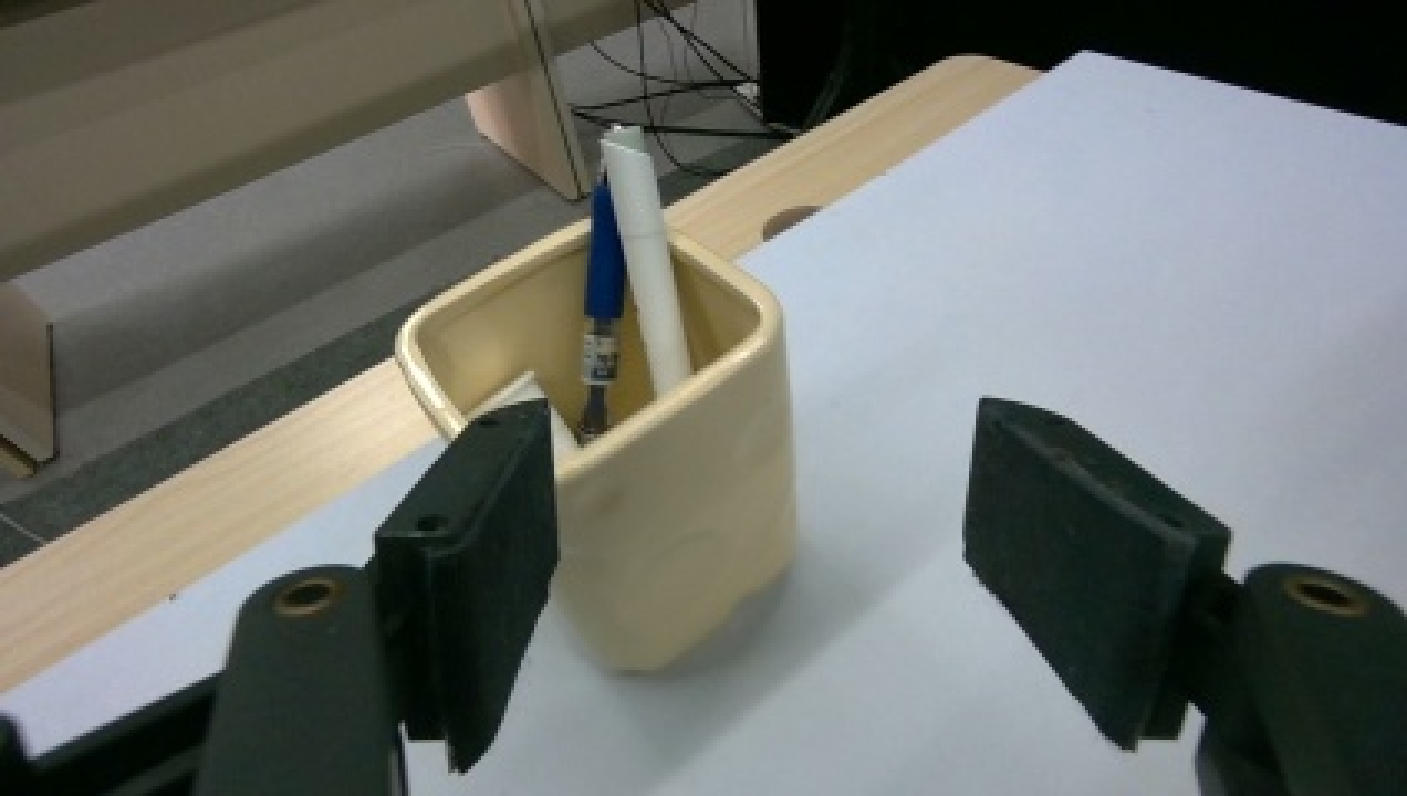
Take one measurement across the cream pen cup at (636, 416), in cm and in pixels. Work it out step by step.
Real size ≈ 13.2 cm
Endpoints: (510, 257), (769, 585)
Size in the image = √((769 - 510)² + (585 - 257)²) = 418 px
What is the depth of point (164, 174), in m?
1.290
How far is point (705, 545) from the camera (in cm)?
19.9
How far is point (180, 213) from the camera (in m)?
2.063
